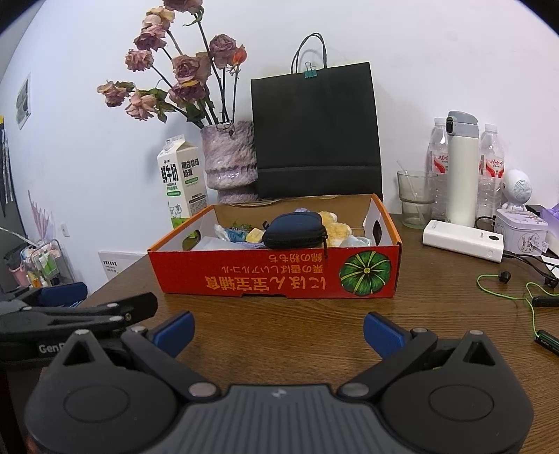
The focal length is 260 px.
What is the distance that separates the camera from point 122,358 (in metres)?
0.073

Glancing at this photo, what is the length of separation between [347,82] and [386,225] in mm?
281

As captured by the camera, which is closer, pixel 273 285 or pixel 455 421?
pixel 455 421

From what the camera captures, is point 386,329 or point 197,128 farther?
point 197,128

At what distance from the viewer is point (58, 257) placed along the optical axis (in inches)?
48.43

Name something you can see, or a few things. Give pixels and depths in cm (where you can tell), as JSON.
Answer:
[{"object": "glass", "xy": [416, 199]}, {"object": "white thermos", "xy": [461, 167], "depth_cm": 35.8}, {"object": "tin", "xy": [521, 230]}, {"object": "white power bank", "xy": [461, 239], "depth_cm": 34.6}, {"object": "dark blue zip pouch", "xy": [295, 230], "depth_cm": 27.5}]

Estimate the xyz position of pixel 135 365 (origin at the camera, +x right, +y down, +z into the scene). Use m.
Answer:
(-0.049, 0.038, 0.071)

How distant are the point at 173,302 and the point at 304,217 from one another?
21.4 centimetres

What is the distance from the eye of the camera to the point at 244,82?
54.4cm

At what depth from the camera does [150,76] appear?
60.9 cm

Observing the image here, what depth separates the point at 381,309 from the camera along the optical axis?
27.4 cm

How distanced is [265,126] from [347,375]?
47.0cm

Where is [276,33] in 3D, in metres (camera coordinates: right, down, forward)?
(-0.011, -0.526, 0.461)

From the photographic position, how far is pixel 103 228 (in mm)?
991

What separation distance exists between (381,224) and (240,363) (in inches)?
10.59

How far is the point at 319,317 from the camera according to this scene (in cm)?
27.9

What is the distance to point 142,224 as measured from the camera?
0.879m
